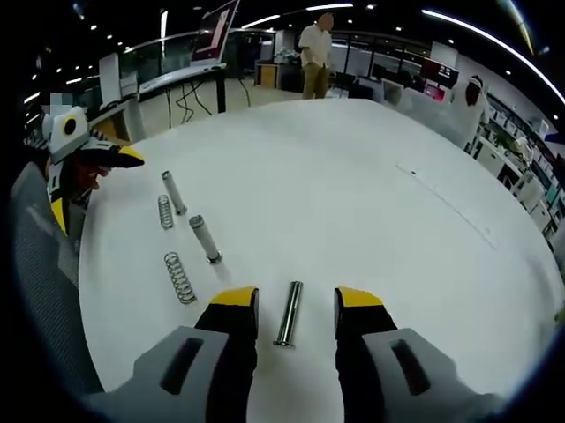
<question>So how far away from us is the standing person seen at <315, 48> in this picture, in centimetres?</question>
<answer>About 164.8 cm</answer>
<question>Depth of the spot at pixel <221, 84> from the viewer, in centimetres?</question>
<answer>About 62.9 cm</answer>
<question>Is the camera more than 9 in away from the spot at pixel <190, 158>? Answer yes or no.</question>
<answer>Yes</answer>
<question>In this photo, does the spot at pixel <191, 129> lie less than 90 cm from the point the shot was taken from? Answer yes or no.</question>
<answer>Yes</answer>
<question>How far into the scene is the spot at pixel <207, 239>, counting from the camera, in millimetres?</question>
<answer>About 147 mm</answer>
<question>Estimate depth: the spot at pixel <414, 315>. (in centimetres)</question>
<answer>About 13.2 cm</answer>
